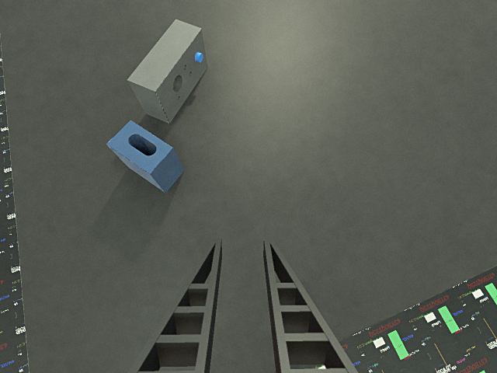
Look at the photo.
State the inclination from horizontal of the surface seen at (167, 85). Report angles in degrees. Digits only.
90
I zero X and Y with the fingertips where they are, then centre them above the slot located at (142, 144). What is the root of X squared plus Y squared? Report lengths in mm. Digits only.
174
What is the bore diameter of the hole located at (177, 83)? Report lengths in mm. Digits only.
23
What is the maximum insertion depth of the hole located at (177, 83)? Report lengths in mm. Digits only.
9
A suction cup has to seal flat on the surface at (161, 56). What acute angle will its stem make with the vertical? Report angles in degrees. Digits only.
0
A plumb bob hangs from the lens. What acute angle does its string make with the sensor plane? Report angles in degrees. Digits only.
69
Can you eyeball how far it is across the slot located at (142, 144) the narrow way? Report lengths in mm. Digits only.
15
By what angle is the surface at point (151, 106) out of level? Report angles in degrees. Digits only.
90
